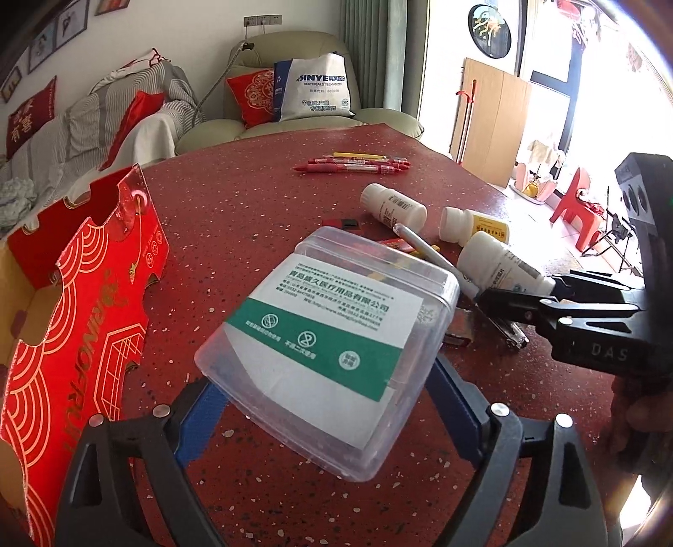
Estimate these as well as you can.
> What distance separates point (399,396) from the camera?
I'd estimate 3.0in.
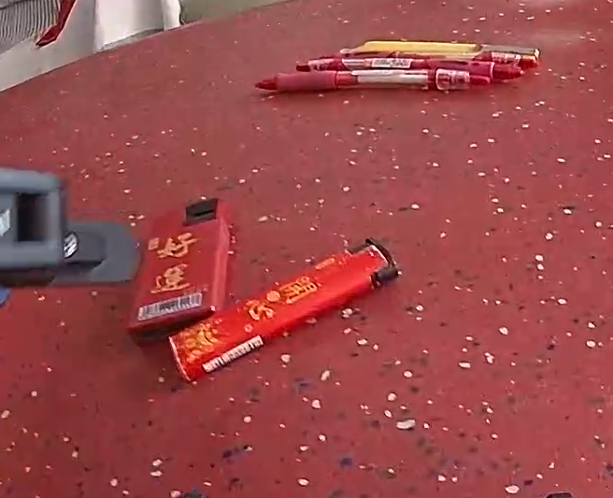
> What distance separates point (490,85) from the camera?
I'd estimate 11.7in.
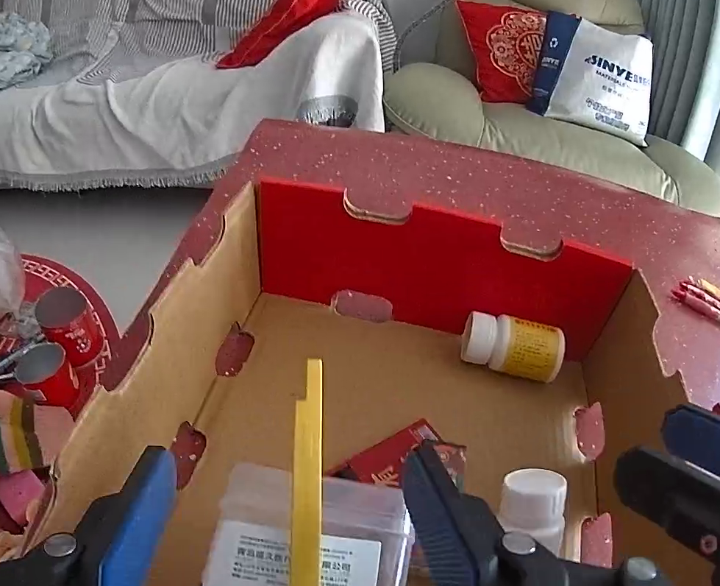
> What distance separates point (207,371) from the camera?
I'd estimate 9.3in.
